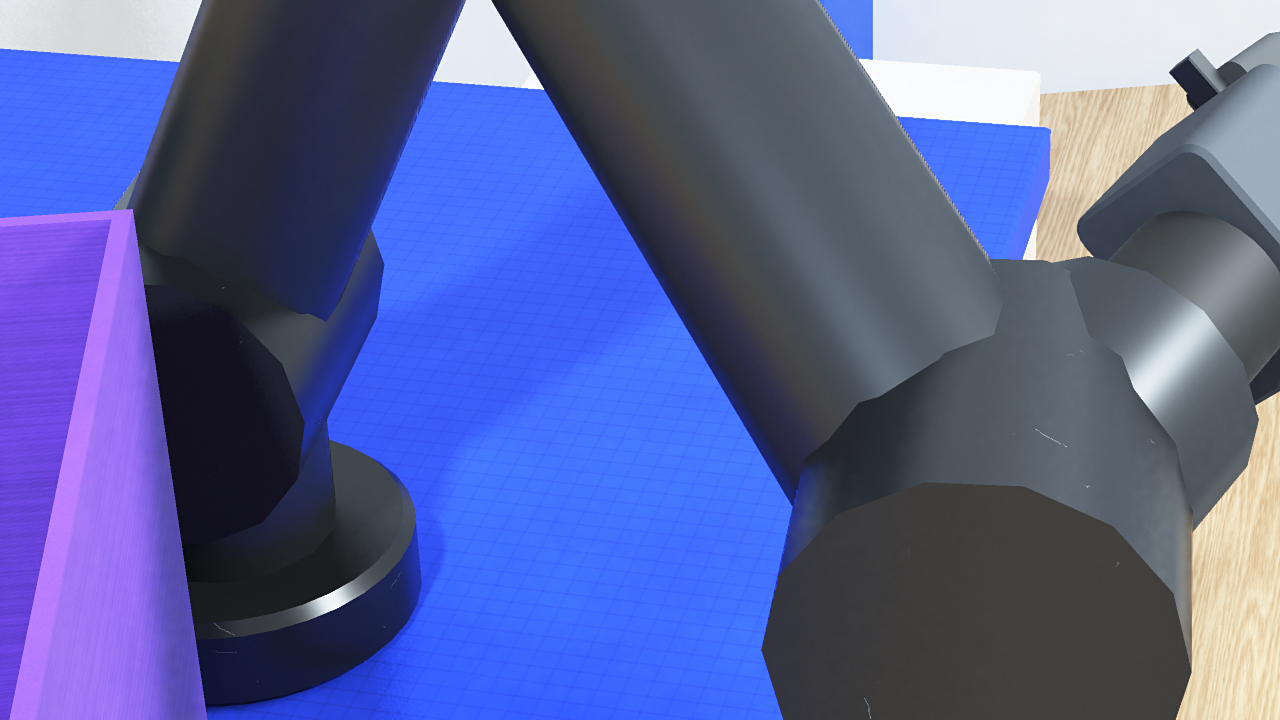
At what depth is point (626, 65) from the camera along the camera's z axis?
776 mm

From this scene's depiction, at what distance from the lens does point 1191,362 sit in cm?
74.3

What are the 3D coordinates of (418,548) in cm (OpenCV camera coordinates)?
(-8.0, 6.8, 106.2)

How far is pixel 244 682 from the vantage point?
3.284 feet

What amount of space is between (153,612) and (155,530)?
28mm

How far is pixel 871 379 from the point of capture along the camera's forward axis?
2.368 feet

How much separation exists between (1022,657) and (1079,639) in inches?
0.57

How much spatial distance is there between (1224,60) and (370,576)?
104.43 inches

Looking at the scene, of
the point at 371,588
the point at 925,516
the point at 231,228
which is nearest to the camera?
the point at 925,516

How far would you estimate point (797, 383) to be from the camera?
2.406ft

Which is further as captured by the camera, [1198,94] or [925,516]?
[1198,94]

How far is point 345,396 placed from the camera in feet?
3.897

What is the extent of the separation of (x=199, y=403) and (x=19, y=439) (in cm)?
8.7

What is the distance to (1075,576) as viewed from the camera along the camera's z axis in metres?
0.678

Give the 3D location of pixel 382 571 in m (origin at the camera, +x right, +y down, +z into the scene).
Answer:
(-0.089, 0.073, 1.019)

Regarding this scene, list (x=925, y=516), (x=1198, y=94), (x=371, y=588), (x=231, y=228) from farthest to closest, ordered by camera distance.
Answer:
(x=371, y=588) > (x=231, y=228) > (x=1198, y=94) > (x=925, y=516)

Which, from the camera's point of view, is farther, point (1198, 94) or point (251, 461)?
point (251, 461)

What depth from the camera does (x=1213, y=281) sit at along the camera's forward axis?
0.776 m

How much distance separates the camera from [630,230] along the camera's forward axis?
2.598 ft

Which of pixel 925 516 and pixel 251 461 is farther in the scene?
pixel 251 461

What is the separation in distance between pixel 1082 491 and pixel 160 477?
31.2 cm

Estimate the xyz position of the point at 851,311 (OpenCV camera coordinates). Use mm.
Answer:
(52, -12, 730)

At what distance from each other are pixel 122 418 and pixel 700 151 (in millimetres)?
176
